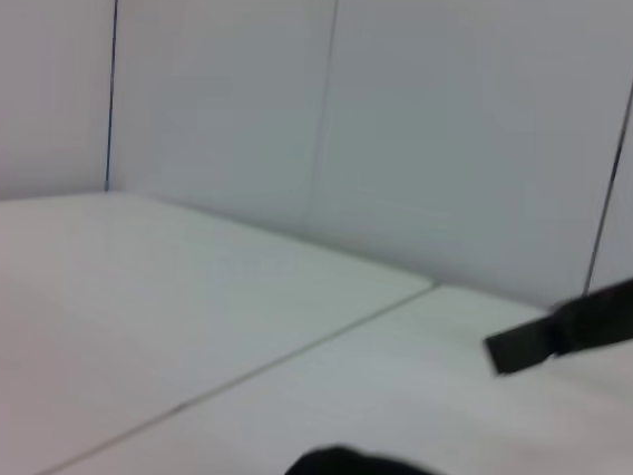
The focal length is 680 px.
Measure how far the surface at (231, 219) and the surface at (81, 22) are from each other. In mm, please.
373
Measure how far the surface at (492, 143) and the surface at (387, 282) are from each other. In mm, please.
211
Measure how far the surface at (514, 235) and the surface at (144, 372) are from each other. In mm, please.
504
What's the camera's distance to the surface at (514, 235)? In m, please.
0.84
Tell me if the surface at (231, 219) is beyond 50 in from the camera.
No.
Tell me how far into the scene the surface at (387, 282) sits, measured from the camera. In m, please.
0.83
